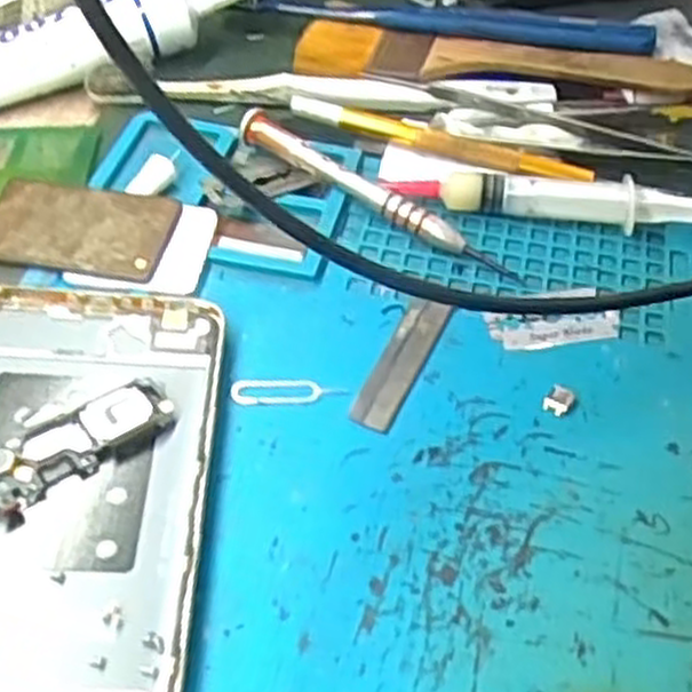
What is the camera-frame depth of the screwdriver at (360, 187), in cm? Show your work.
Edge pixels: (242, 118), (519, 281)
Actual size across the view ≈ 11.1 cm
Apparent size = √((519 − 242)² + (281 − 118)²) = 321 px
Focal length ≈ 910 px
Depth = focal length × actual size ÷ apparent size = 910 × 11.1 ÷ 321 = 31.5 cm
